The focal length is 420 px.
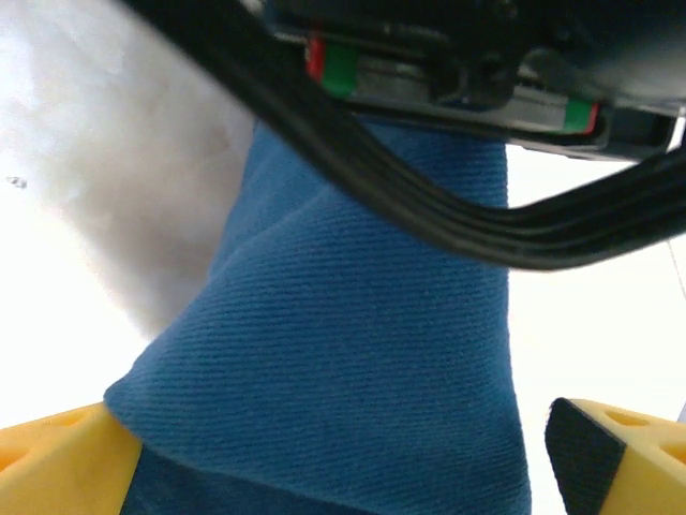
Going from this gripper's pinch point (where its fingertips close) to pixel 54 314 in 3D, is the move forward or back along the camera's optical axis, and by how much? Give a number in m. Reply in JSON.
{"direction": "forward", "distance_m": 0.060}

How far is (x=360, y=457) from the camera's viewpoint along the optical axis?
8.2 cm

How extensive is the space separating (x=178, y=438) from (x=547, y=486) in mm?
410

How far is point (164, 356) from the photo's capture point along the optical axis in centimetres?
8.1

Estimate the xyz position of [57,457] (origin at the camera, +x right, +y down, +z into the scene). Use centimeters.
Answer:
(-4.7, 3.2, 6.9)

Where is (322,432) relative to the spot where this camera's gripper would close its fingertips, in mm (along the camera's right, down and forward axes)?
(-5, -3, -13)

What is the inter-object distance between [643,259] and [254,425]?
467 millimetres

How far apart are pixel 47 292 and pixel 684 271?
1.851 feet

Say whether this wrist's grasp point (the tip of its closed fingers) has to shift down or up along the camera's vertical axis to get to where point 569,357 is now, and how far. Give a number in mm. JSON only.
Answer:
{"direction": "down", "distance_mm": 48}

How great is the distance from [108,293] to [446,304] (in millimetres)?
136

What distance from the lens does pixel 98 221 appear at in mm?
157

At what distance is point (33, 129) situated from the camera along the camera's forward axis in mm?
142

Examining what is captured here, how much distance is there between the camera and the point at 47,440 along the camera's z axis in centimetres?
7.2

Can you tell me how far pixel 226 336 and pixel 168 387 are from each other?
0.014m

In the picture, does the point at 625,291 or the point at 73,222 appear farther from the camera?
the point at 625,291

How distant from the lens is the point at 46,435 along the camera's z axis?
0.241 ft

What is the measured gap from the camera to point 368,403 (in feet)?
0.270

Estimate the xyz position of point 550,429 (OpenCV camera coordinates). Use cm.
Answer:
(4.6, 3.7, 9.3)

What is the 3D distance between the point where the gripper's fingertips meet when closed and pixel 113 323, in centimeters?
11.6

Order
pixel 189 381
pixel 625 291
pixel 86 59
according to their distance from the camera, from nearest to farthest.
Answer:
pixel 189 381 → pixel 86 59 → pixel 625 291

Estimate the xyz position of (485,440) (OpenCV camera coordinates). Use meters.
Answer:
(0.029, 0.037, 0.086)

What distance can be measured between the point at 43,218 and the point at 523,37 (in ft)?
0.528

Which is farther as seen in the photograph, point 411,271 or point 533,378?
point 533,378

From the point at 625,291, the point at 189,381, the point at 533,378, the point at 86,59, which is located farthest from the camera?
the point at 625,291

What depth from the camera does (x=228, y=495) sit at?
9.4cm

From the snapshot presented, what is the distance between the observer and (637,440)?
0.232ft

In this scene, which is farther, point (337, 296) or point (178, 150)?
point (178, 150)
